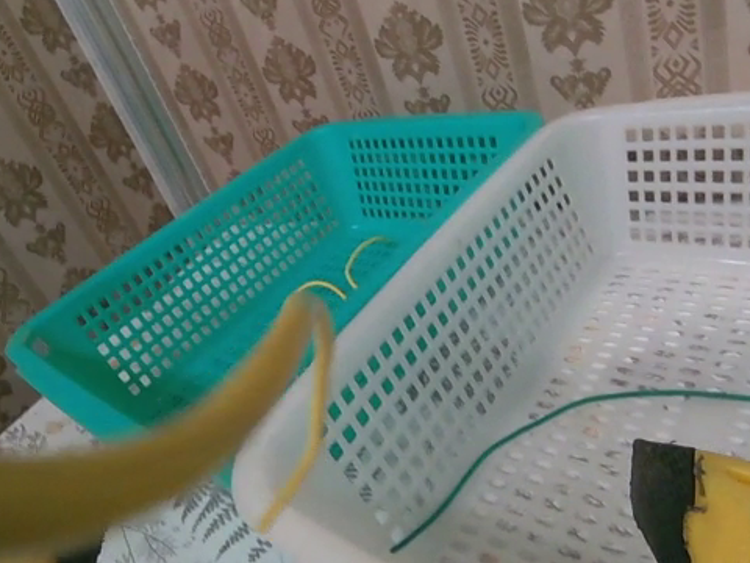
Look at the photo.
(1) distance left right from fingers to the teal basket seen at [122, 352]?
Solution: 7.4 inches left
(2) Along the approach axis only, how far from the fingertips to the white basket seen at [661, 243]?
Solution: 11.9 inches
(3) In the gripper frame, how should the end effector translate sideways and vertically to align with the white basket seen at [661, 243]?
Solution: 7.9 inches right / 3.8 inches down
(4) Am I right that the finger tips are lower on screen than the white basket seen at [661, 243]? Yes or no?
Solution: yes
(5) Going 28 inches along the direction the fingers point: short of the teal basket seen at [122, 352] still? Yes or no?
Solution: no
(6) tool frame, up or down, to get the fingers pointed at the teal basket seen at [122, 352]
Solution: down
